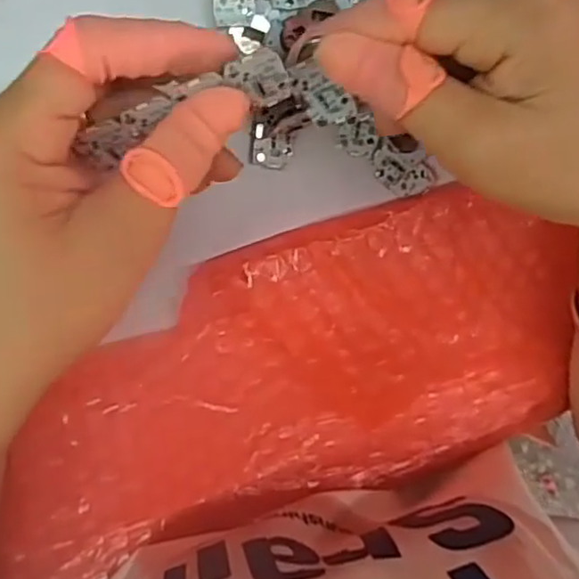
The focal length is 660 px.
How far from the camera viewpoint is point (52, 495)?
287 mm

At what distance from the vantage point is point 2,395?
194 mm

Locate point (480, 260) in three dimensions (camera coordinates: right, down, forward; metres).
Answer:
(0.078, -0.015, 0.291)

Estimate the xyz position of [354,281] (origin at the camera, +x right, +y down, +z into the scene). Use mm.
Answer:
(24, -6, 276)

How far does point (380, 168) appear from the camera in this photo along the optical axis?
11.47 inches

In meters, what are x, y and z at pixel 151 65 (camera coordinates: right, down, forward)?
(-0.041, -0.067, 0.185)

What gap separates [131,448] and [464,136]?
7.10 inches

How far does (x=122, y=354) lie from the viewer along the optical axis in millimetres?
282

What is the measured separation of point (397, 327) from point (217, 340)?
0.246ft

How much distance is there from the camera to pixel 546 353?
1.070ft

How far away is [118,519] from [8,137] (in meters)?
0.183

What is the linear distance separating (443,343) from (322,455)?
7.1 centimetres

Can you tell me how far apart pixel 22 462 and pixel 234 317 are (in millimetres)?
102

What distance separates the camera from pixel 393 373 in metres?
0.300

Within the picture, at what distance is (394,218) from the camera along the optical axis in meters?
0.273

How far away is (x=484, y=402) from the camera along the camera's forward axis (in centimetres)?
32.4

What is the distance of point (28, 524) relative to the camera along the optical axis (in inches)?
11.37
